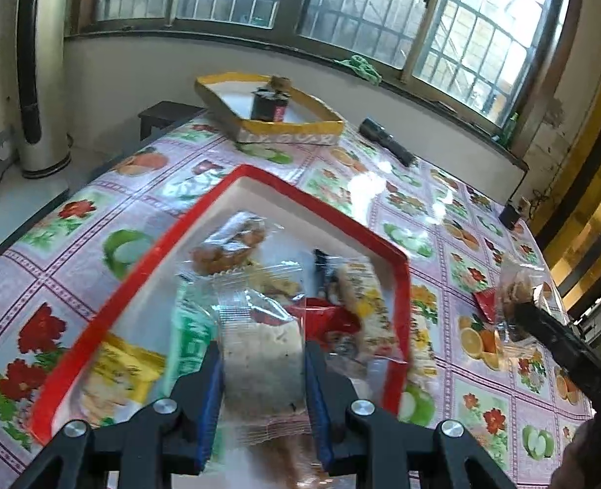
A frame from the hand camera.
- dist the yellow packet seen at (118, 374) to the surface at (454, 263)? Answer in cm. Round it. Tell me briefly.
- My estimate is 44 centimeters.
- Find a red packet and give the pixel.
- (329, 320)
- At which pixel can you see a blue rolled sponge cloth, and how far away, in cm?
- I don't see the blue rolled sponge cloth anywhere in the frame.
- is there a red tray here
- Yes.
